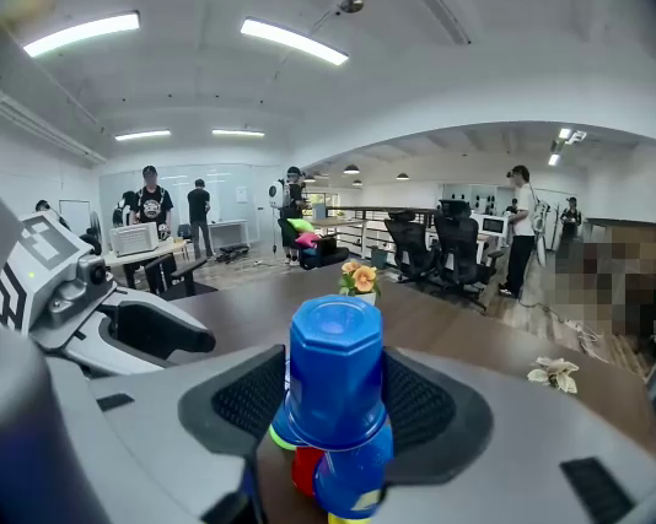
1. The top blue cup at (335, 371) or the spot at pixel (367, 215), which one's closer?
The top blue cup at (335, 371) is closer.
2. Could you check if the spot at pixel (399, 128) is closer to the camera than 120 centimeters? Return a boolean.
false
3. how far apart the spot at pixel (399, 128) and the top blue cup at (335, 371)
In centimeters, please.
The distance is about 324.0 centimeters.
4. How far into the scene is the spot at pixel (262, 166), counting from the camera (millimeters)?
It's 4644 millimeters away.
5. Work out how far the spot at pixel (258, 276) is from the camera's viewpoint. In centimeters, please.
279.0 centimeters.
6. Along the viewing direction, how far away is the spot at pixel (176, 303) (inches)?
About 20.8 inches.
